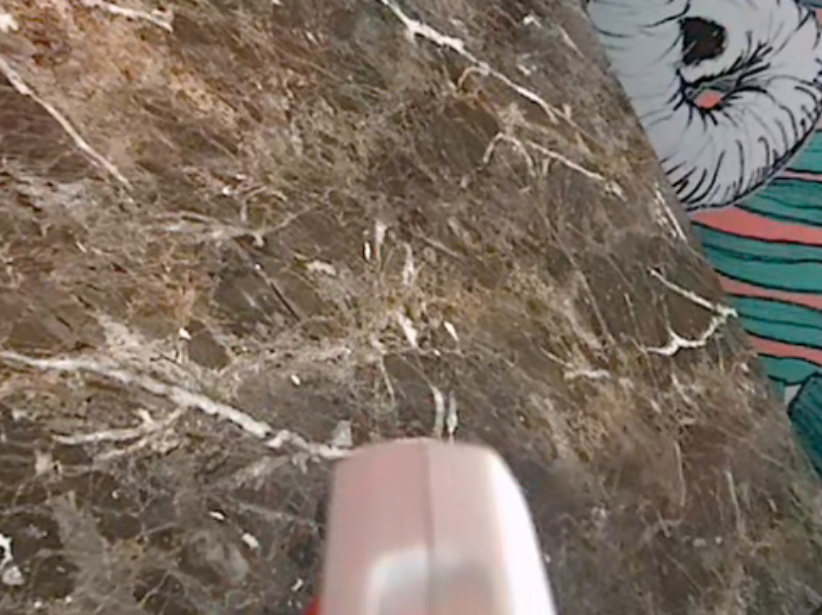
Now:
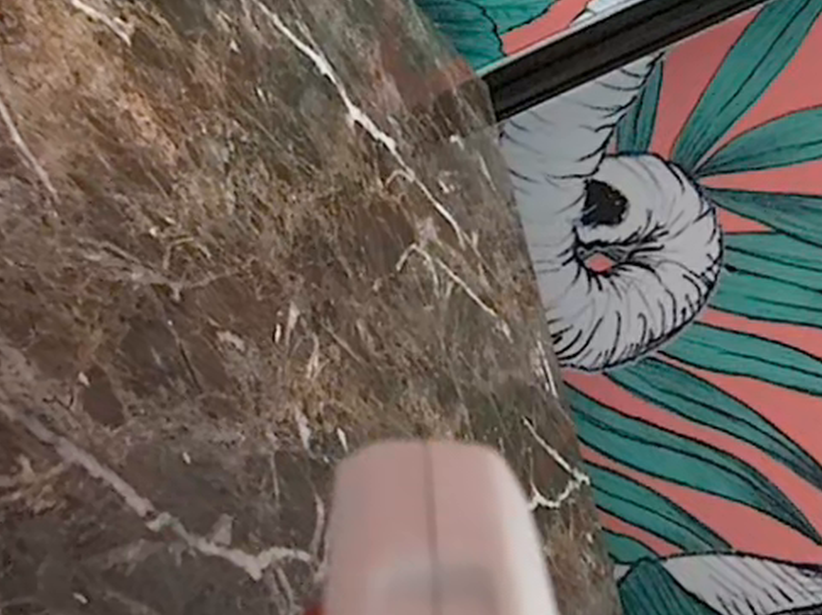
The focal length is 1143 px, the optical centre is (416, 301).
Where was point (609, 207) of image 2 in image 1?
[708, 40]
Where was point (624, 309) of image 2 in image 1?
[743, 136]
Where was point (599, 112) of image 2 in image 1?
out of view
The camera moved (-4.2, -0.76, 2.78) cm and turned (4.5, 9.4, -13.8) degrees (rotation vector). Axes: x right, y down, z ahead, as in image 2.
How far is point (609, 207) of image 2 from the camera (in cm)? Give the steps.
Same point in image 1: (708, 40)
Lens distortion: small, but non-square pixels can throw off triangulation
Depth ≈ 90.0 cm
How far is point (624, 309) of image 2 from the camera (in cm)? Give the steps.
Same point in image 1: (743, 136)
Lens distortion: small, but non-square pixels can throw off triangulation
Depth ≈ 87.4 cm
